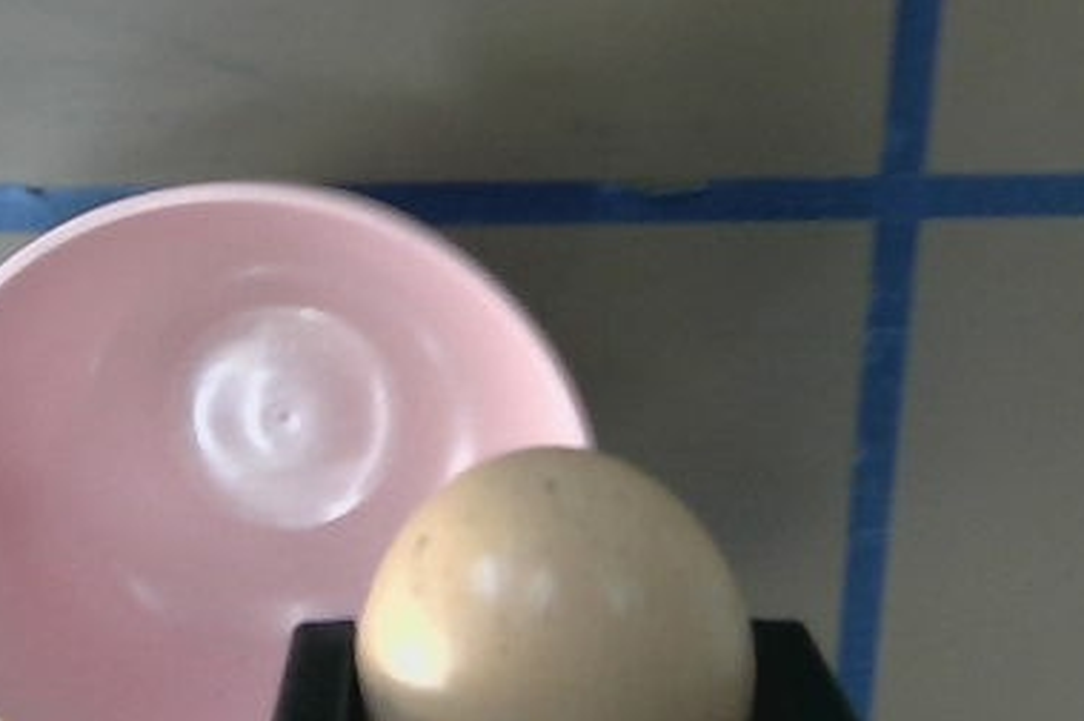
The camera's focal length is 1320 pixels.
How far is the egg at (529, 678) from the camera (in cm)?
14.0
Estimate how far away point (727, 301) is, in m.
0.29
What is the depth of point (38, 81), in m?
0.28
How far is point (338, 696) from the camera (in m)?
0.14
